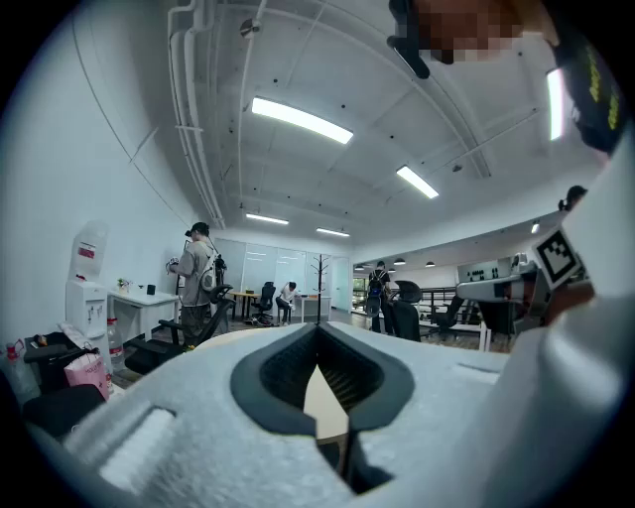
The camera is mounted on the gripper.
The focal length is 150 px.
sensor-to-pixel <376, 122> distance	6.6 ft
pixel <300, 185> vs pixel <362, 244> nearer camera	pixel <300, 185>
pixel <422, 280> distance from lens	15.1 ft
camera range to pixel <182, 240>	8.5 ft
